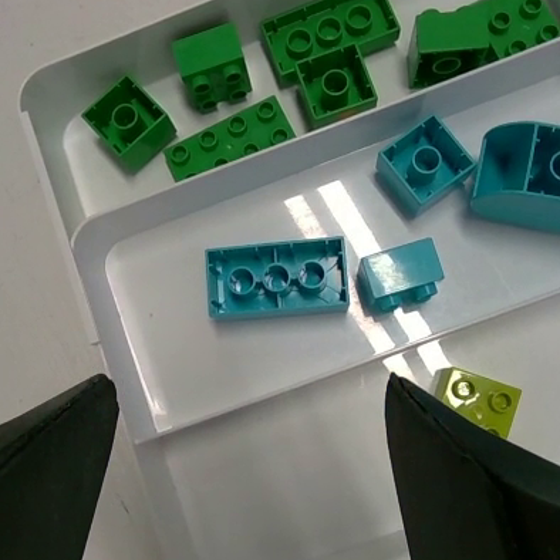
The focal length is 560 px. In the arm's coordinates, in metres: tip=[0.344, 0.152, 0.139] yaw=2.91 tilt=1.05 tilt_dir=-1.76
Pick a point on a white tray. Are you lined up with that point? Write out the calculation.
White tray: pixel (255, 418)
Going straight down, the gripper lands at: (280, 402)
Gap right in the picture ≈ -0.012 m
Gap up in the picture ≈ -0.008 m
Picture right, in the arm's axes = (cos(yaw), sin(yaw)) = (cos(2.91), sin(2.91)) = (-0.973, 0.230)
Picture up, in the arm's axes = (-sin(yaw), cos(yaw)) = (-0.230, -0.973)
Move = gap right × picture right + gap up × picture up = -0.012 × (-0.973, 0.230) + (-0.008) × (-0.230, -0.973) = (0.014, 0.005) m
Target = tip + move = (0.344, 0.152) + (0.014, 0.005) = (0.358, 0.157) m
Length of the move = √(0.014² + 0.005²) = 0.015 m
Lined up (within 0.02 m)? 0.015 < 0.02, so yes
